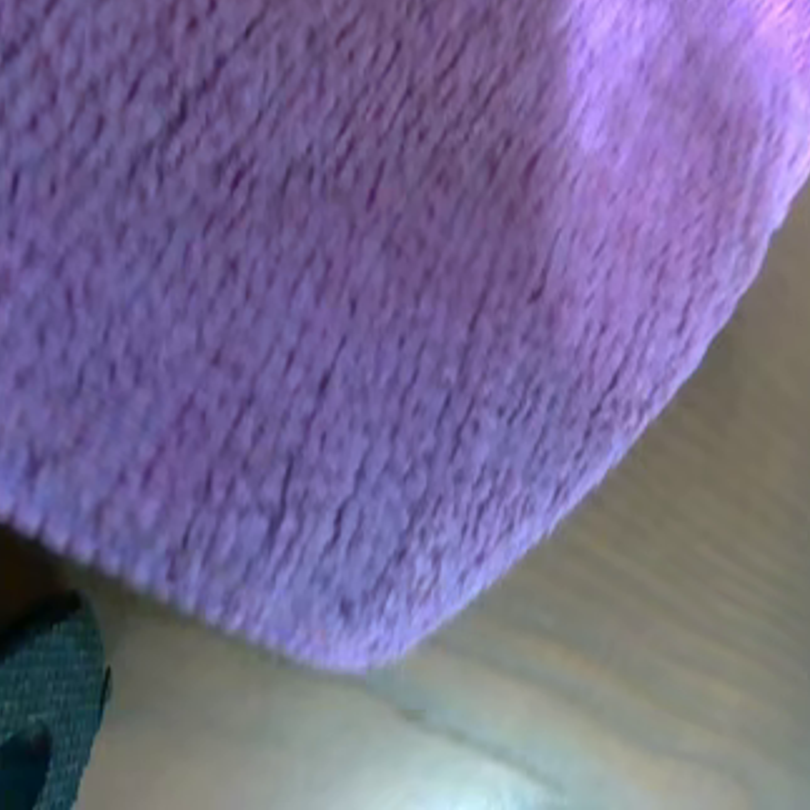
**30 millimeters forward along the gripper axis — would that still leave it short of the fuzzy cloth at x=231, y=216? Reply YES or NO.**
NO

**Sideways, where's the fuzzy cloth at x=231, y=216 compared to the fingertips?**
Seen from the wrist camera, the fuzzy cloth at x=231, y=216 is offset from the fingertips by 2.8 centimeters left.

